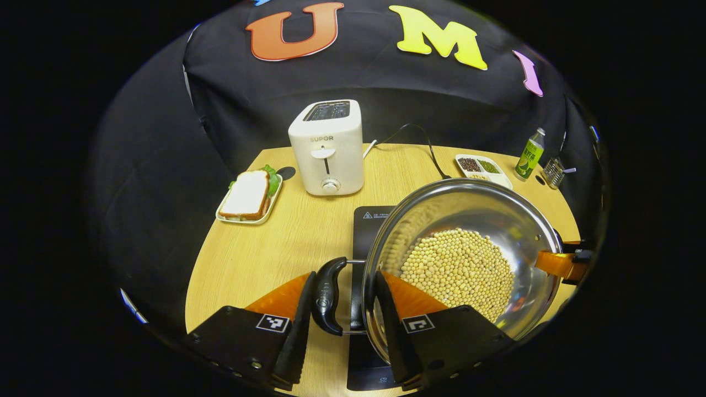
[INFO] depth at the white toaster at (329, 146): 253mm.
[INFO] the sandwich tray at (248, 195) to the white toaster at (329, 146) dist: 188mm.
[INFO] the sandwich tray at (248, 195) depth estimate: 298mm.
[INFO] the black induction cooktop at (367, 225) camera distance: 243mm.
